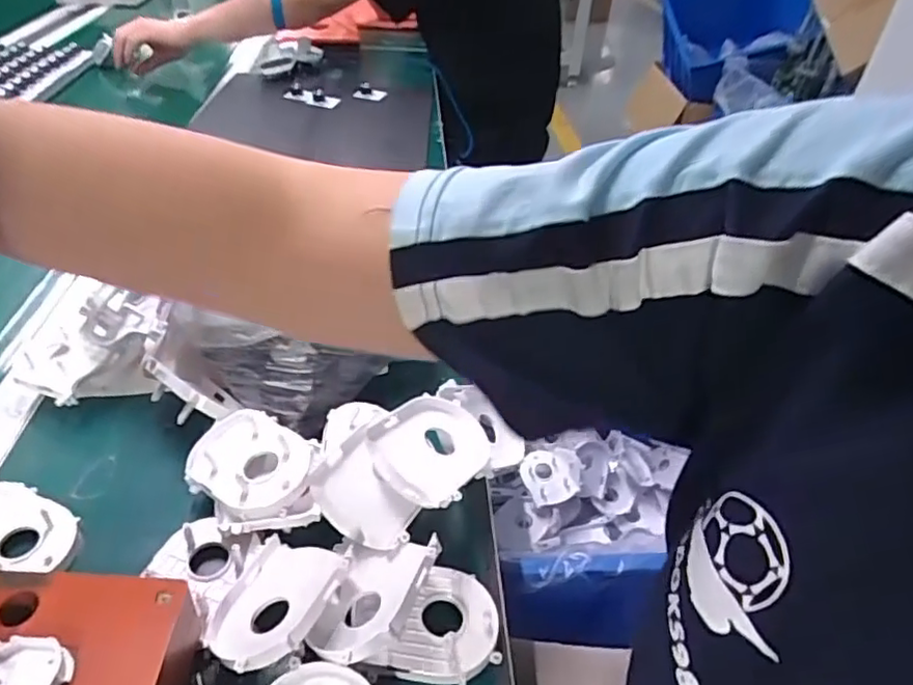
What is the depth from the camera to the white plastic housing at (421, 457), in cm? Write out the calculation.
Edges: (386, 415), (471, 480)
Real size across the view: about 7.0 cm
Apparent size = sqrt((471 - 386)^2 + (480 - 415)^2) = 107 px
Focal length: about 640 px
Distance from the camera = focal length * real size / apparent size = 640 * 7.0 / 107 = 41.9 cm
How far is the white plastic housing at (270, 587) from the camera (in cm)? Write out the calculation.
Edges: (311, 547), (231, 669)
Real size across the view: about 8.2 cm
Apparent size = sqrt((311 - 231)^2 + (669 - 547)^2) = 146 px
Distance from the camera = focal length * real size / apparent size = 640 * 8.2 / 146 = 35.9 cm
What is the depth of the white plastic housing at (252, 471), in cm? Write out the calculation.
Edges: (184, 468), (315, 467)
Real size across the view: about 8.8 cm
Apparent size = sqrt((315 - 184)^2 + (468 - 467)^2) = 131 px
Distance from the camera = focal length * real size / apparent size = 640 * 8.8 / 131 = 43.0 cm
